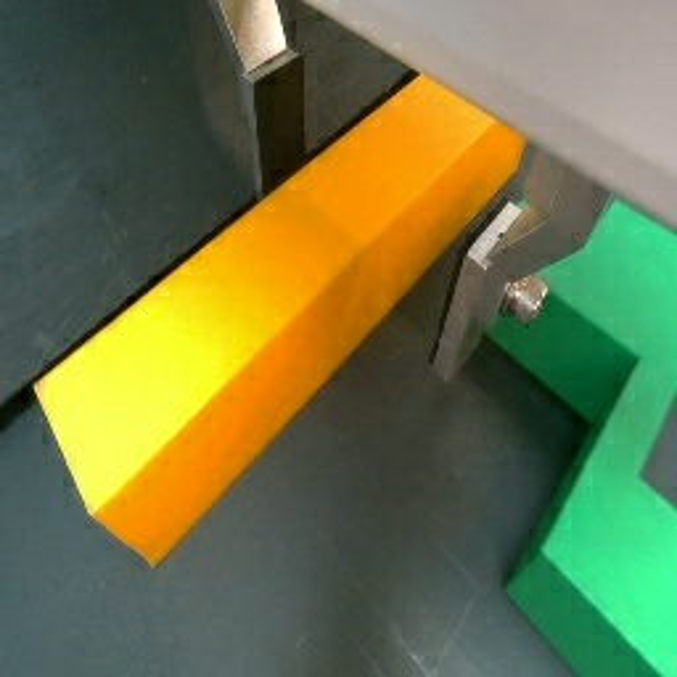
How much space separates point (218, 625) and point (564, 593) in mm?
89

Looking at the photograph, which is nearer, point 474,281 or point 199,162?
point 474,281

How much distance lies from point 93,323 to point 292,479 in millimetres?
88

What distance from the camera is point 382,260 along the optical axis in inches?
5.50

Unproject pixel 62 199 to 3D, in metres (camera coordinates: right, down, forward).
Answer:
(-0.097, -0.038, 0.148)

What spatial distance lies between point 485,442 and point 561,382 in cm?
3.0

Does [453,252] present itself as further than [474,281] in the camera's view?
Yes

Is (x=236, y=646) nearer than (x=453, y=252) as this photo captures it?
Yes

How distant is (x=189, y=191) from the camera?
170 millimetres

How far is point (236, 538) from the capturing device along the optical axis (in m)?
0.126

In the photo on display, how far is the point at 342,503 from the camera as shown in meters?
0.129

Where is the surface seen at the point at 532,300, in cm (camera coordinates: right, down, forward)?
(5.5, -0.8, 11.3)

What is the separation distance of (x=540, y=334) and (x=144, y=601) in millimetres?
137

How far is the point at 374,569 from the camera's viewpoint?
0.120m

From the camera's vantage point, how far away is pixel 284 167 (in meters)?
0.139

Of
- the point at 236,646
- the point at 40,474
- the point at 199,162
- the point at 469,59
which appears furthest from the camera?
the point at 199,162

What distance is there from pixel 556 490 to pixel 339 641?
75 millimetres

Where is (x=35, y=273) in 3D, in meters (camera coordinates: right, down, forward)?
(-0.104, -0.018, 0.144)

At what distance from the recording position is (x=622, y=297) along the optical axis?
0.403 feet

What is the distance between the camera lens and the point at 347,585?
11.8 centimetres

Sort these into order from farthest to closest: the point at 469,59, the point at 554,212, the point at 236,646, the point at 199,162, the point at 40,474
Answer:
the point at 199,162 > the point at 40,474 > the point at 236,646 > the point at 554,212 > the point at 469,59

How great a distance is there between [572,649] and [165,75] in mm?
197

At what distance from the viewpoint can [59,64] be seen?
14.6 cm
